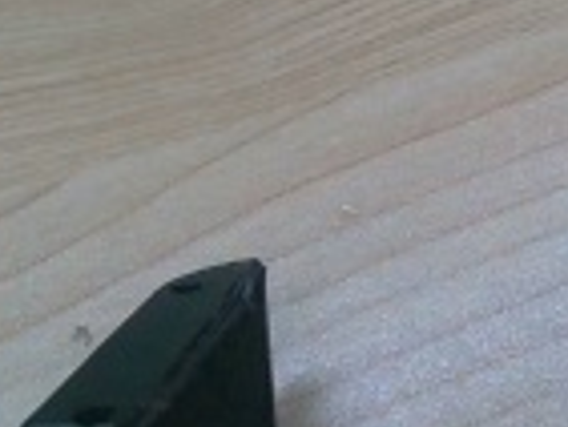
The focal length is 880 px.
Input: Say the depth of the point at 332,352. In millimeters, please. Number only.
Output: 152
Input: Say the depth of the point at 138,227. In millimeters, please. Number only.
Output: 170
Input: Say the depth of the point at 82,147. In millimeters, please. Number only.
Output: 181
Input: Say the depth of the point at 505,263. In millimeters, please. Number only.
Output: 155
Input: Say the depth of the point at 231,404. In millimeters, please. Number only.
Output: 97
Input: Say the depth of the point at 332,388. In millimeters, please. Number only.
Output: 147
